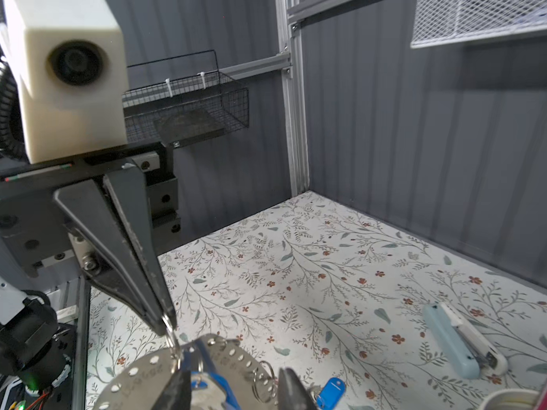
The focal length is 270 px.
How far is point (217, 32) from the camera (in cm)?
67.2
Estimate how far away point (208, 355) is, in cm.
12.6
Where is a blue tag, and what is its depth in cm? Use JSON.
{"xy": [233, 408], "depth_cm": 11.9}
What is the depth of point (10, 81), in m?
0.127
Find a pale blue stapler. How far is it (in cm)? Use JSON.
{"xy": [460, 344], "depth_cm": 35.1}
